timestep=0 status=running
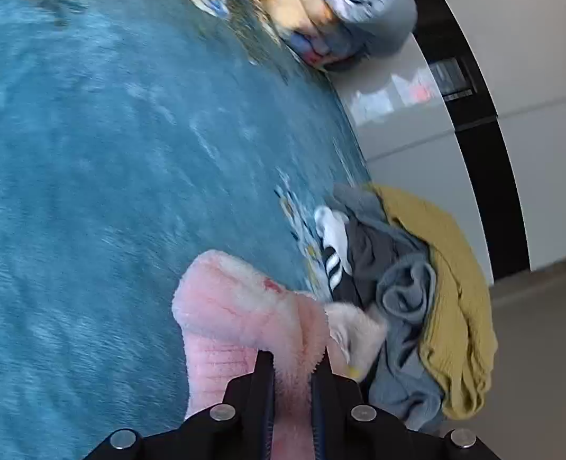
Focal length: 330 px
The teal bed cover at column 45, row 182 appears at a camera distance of 4 inches.
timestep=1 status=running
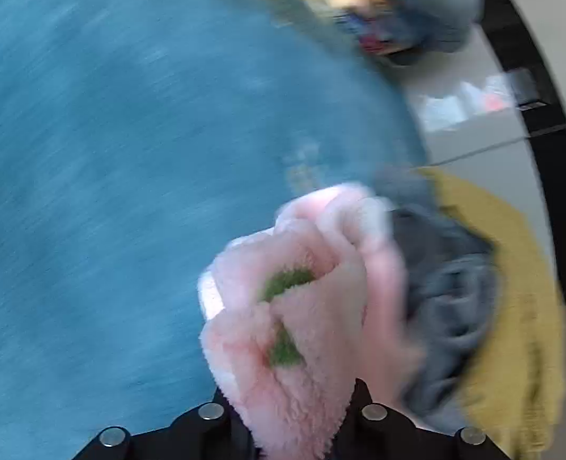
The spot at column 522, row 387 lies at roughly 7 inches from the camera.
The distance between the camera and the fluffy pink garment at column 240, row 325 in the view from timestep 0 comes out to 4 inches.
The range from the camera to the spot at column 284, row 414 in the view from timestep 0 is 4 inches.
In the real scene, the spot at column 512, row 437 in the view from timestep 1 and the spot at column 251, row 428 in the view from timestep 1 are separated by 10 inches, point to point.
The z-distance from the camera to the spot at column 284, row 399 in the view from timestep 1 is 3 inches.
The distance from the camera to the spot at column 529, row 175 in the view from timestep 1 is 51 inches.
